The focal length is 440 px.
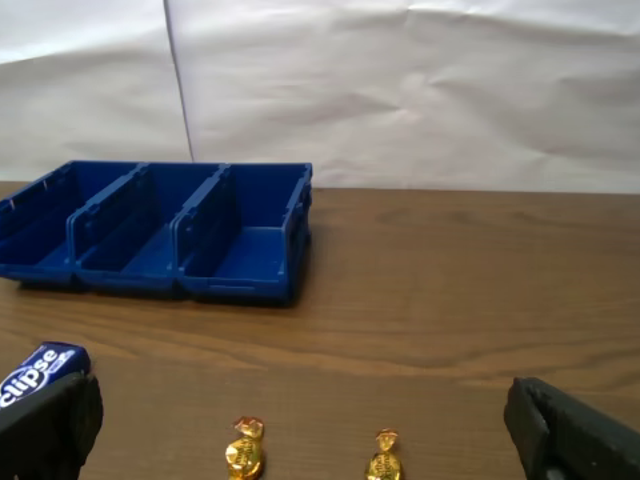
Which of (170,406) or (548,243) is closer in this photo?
(170,406)

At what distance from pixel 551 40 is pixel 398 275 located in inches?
12.47

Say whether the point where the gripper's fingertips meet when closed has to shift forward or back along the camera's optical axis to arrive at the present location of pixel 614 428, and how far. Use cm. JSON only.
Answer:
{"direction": "back", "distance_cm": 2.6}

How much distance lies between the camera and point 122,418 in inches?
11.52

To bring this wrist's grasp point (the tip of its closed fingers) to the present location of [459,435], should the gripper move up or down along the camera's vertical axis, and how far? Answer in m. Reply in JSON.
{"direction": "down", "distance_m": 0.092}

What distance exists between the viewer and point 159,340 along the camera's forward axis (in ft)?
1.175

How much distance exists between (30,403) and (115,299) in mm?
365

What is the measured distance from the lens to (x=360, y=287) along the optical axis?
16.33 inches

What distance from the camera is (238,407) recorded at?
11.74 inches

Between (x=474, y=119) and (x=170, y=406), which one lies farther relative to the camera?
(x=474, y=119)

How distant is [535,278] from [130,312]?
0.379 m

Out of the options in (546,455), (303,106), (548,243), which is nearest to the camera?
(546,455)

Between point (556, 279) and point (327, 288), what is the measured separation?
216mm

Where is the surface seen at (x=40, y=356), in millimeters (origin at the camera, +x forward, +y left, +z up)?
(310, 204, -85)

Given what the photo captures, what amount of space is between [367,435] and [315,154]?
0.395 metres

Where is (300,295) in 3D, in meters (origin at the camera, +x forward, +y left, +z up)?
(0.405, 0.018, -0.051)

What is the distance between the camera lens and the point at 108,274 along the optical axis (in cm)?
38.5

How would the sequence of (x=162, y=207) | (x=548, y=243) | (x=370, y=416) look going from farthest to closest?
(x=162, y=207), (x=548, y=243), (x=370, y=416)

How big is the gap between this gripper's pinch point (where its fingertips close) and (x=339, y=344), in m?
0.255

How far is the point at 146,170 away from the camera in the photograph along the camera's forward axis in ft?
1.594

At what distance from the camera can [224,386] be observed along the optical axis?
315 mm

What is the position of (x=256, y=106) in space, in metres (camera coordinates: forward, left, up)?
(0.567, 0.083, 0.174)

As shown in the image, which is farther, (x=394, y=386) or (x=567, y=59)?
(x=567, y=59)

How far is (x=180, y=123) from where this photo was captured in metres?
0.593

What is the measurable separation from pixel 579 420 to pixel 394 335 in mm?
282

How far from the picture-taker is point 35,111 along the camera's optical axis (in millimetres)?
616

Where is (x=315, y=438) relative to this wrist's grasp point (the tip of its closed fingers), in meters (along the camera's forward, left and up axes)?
(0.178, 0.001, -0.095)
